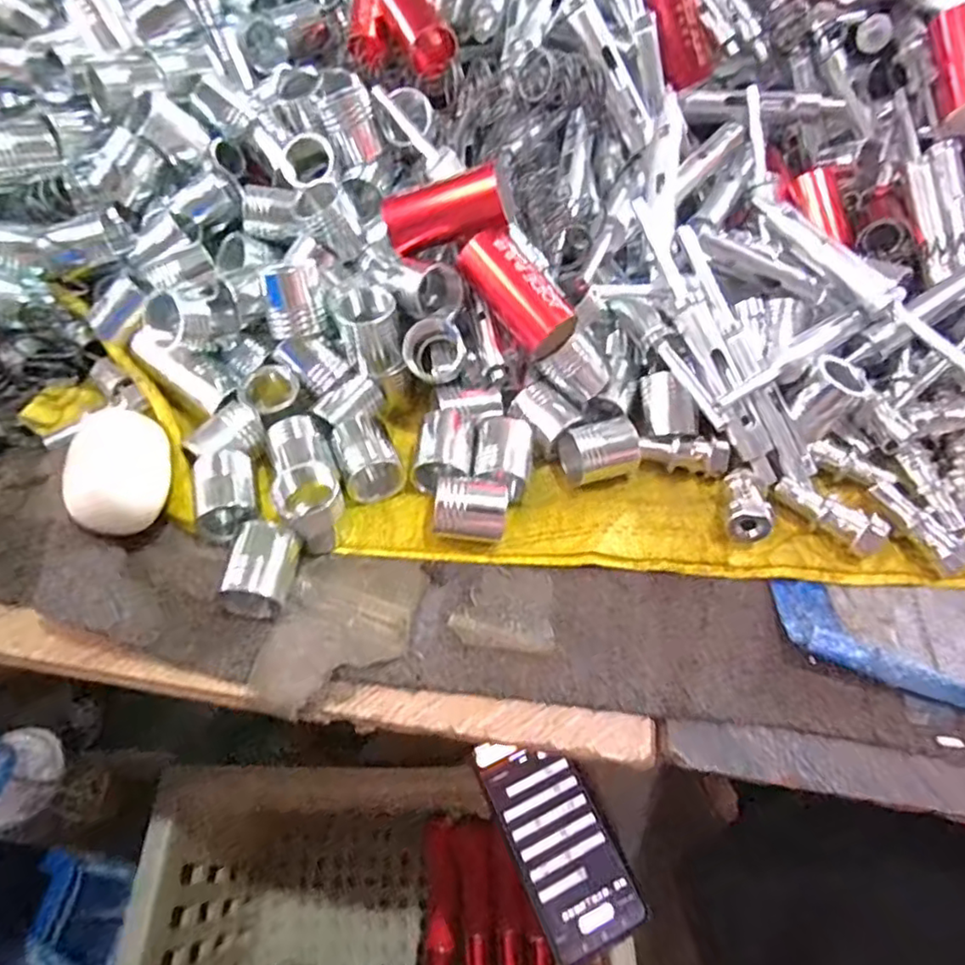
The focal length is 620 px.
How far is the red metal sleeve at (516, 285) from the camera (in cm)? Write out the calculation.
Endpoints: (472, 237), (563, 345)
Real size ≈ 6.9 cm
Size in the image = √((563 − 472)² + (345 − 237)²) = 141 px
Depth = focal length × real size ÷ size in the image = 620 × 6.9 ÷ 141 = 30.3 cm
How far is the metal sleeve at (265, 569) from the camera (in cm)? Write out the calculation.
Endpoints: (273, 522), (245, 617)
Real size ≈ 4.3 cm
Size in the image = √((273 − 245)² + (617 − 522)²) = 99 px
Depth = focal length × real size ÷ size in the image = 620 × 4.3 ÷ 99 = 26.9 cm
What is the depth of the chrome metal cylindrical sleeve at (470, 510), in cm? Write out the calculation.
Endpoints: (432, 510), (508, 510)
Real size ≈ 3.5 cm
Size in the image = 508 − 432 = 76 px
Depth = focal length × real size ÷ size in the image = 620 × 3.5 ÷ 76 = 28.6 cm
